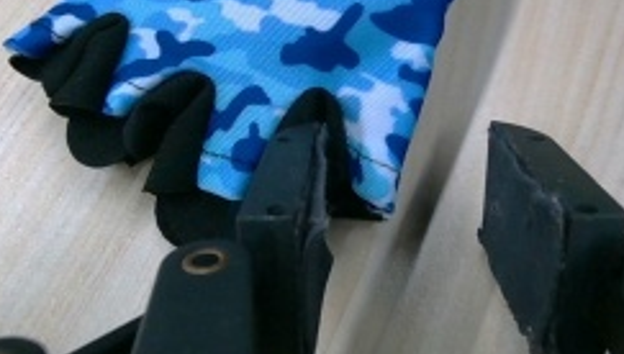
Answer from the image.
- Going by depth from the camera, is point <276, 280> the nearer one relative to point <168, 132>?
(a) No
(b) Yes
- (b) Yes
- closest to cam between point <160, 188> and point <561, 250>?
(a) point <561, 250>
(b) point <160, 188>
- (a) point <561, 250>
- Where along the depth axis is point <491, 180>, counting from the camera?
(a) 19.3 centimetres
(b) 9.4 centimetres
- (b) 9.4 centimetres
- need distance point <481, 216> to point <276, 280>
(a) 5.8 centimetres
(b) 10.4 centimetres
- (a) 5.8 centimetres
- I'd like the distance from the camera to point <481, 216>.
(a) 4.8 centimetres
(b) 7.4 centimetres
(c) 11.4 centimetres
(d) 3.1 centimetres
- (c) 11.4 centimetres
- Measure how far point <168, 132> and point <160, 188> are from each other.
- 1.9 centimetres
